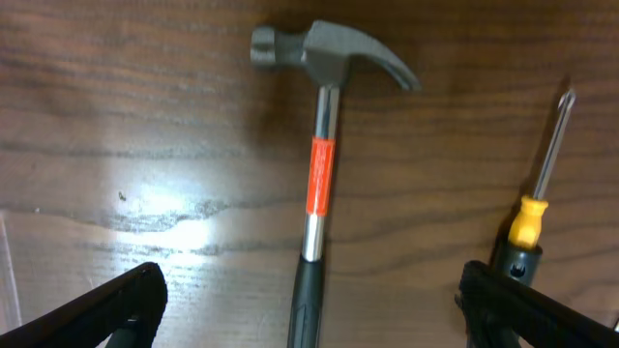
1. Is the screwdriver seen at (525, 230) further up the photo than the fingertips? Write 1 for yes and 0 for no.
1
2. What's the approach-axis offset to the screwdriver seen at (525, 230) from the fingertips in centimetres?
5.2 centimetres
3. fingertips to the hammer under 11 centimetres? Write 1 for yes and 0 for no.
1
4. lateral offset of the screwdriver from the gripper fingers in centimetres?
right by 10.4 centimetres
